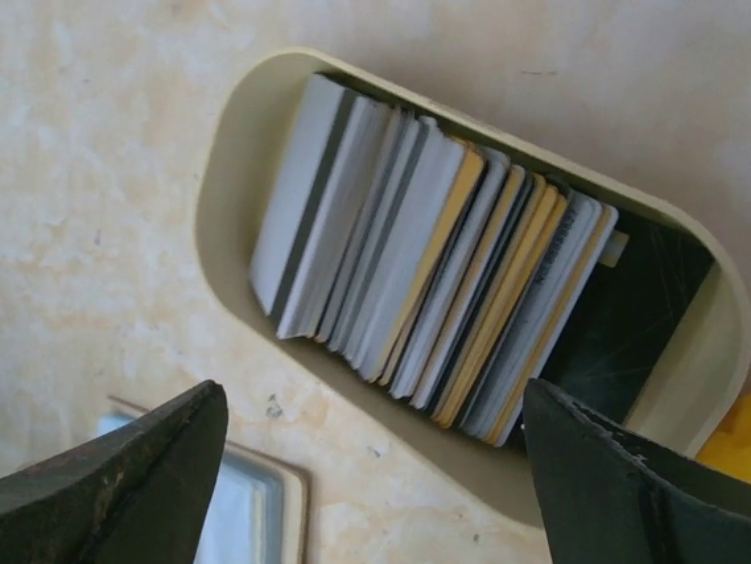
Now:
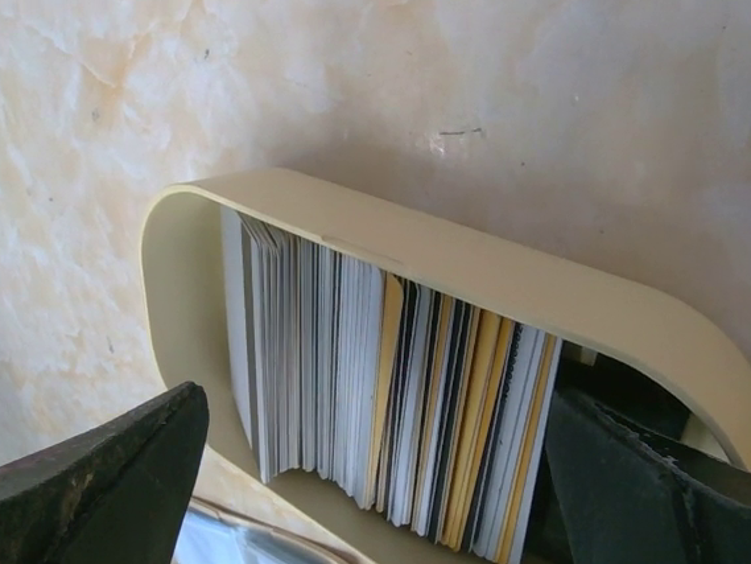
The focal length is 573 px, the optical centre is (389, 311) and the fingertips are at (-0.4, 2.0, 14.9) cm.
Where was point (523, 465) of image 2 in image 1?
[541, 344]
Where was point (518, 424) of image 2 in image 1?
[547, 303]
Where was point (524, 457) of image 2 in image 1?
[544, 335]
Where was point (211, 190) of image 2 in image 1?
[326, 54]
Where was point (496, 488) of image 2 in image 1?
[509, 363]
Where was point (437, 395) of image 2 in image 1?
[476, 274]
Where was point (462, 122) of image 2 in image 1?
[542, 65]
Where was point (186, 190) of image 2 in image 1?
[299, 51]
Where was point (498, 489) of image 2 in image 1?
[511, 364]
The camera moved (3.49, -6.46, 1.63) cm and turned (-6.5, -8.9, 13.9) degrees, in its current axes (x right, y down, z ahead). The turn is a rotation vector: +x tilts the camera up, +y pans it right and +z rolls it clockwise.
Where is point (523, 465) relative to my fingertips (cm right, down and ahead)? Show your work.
Same point in image 1: (541, 344)
Lens distortion: small
Corrected for the turn = (541, 344) rotated by (6.5, 8.9, -13.9) degrees = (637, 228)
Shift in y = 228 − 465 = -237 px
Pixels from centre = 228 − 311 = -83 px
Depth = (focal length × move down − pixels from centre × move ahead) ÷ shift = (573 × (-6.46) − (-83) × 1.63) ÷ (-237) = (-3701.58 − (-135.29)) ÷ (-237) = -3566.29 ÷ (-237) = 15.0 cm
Right of the camera = (x − centre x) × depth ÷ focal length = (523 − 389) × 15.0 ÷ 573 = 3.5 cm
Down from the camera = (y − centre y) × depth ÷ focal length = (465 − 311) × 15.0 ÷ 573 = 4.0 cm
From the fingertips = (right, down, depth) − fingertips = (3.5, 4.0, 15.0) − (-0.4, 2.0, 14.9) = (3.9, 2.0, 0.1) cm
Is that point where the fingertips would close? maybe
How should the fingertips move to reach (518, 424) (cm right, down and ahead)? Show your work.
Same point in image 1: (547, 303)
Lens distortion: small
Corrected for the turn = (547, 303) rotated by (6.5, 8.9, -13.9) degrees = (634, 184)
Shift in y = 184 − 424 = -240 px
Pixels from centre = 184 − 311 = -127 px
Depth = (focal length × move down − pixels from centre × move ahead) ÷ shift = (573 × (-6.46) − (-127) × 1.63) ÷ (-240) = (-3701.58 − (-207.01)) ÷ (-240) = -3494.57 ÷ (-240) = 14.6 cm
Right of the camera = (x − centre x) × depth ÷ focal length = (518 − 389) × 14.6 ÷ 573 = 3.3 cm
Down from the camera = (y − centre y) × depth ÷ focal length = (424 − 311) × 14.6 ÷ 573 = 2.9 cm
From the fingertips = (right, down, depth) − fingertips = (3.3, 2.9, 14.6) − (-0.4, 2.0, 14.9) = (3.7, 0.9, -0.3) cm
Is that point where the fingertips would close? maybe
